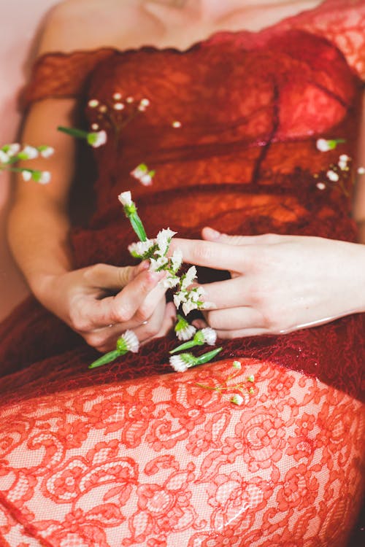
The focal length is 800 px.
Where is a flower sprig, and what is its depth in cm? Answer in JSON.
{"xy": [236, 387], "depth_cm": 69.2}
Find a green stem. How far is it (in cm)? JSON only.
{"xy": [105, 359], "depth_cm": 76.7}
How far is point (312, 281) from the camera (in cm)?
76.0
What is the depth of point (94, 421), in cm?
67.3
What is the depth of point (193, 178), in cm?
93.2
